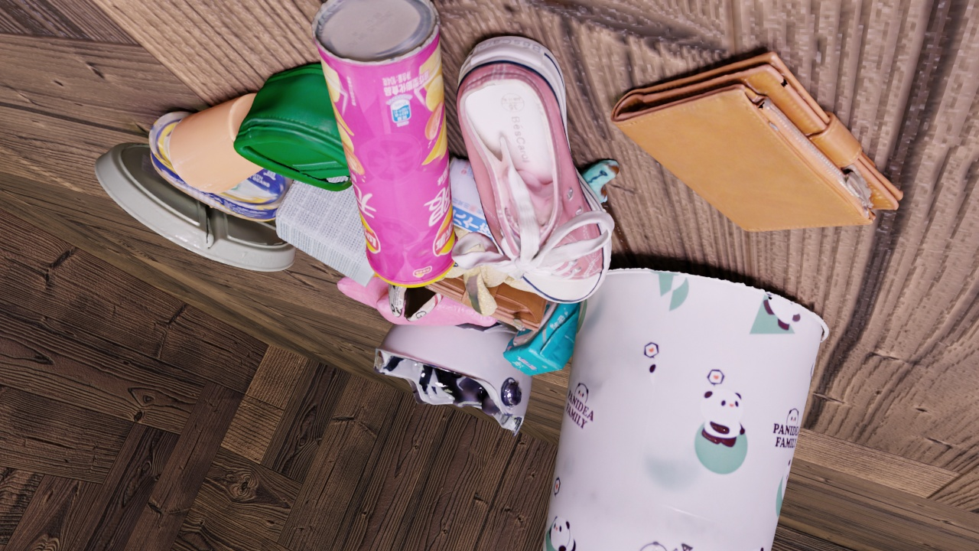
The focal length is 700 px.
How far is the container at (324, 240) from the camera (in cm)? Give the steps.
Edges: (275, 215), (374, 272)
Real size ≈ 11.6 cm
Apparent size = √((374 - 275)² + (272 - 215)²) = 114 px
Distance from the camera = focal length · real size / apparent size = 700 · 11.6 / 114 = 71.2 cm
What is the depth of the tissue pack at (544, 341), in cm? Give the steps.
Edges: (508, 361), (581, 304)
Real size ≈ 10.8 cm
Apparent size = √((581 - 508)² + (361 - 304)²) = 93 px
Distance from the camera = focal length · real size / apparent size = 700 · 10.8 / 93 = 81.3 cm
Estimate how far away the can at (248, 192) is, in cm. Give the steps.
Edges: (150, 129), (275, 212)
Real size ≈ 15.5 cm
Apparent size = √((275 - 150)² + (212 - 129)²) = 150 px
Distance from the camera = focal length · real size / apparent size = 700 · 15.5 / 150 = 72.3 cm
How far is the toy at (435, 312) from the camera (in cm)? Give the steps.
Edges: (337, 282), (493, 325)
Real size ≈ 20.7 cm
Apparent size = √((493 - 337)² + (325 - 282)²) = 162 px
Distance from the camera = focal length · real size / apparent size = 700 · 20.7 / 162 = 89.4 cm
